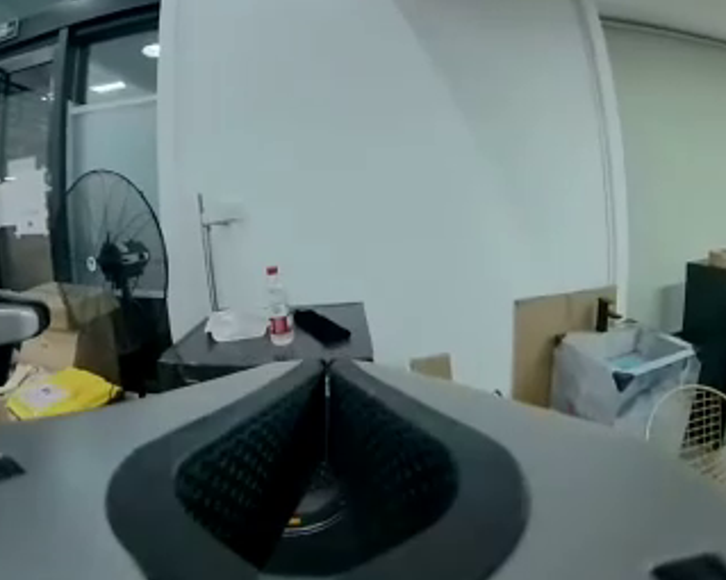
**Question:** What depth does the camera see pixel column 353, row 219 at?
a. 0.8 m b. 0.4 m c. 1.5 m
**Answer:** c

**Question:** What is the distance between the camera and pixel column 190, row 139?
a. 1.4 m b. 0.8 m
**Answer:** a

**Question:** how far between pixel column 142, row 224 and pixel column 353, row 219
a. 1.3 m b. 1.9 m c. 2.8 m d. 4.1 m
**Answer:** a

